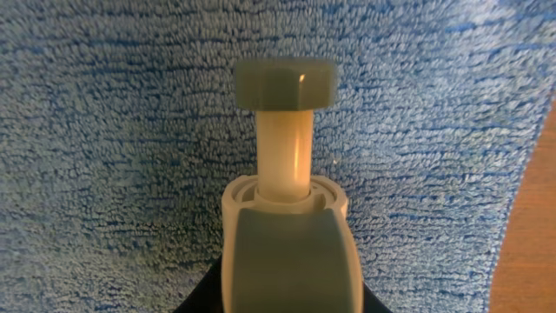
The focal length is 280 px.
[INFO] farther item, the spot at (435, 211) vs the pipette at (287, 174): spot at (435, 211)
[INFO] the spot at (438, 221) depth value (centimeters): 10
